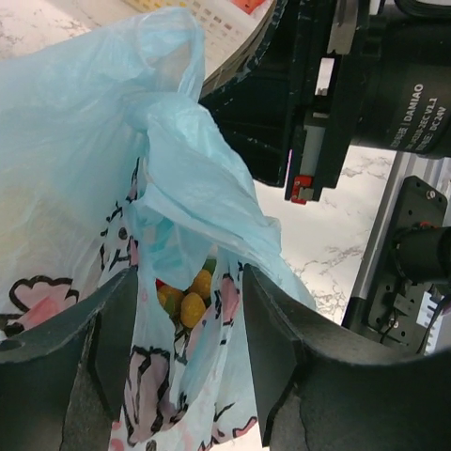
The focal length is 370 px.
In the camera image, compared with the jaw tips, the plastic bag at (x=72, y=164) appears higher.
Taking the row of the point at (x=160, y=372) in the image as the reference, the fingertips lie above it.
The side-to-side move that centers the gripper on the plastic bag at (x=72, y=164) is 5.1 cm left.
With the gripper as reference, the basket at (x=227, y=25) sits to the right.
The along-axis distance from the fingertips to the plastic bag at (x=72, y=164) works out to 4.4 cm.
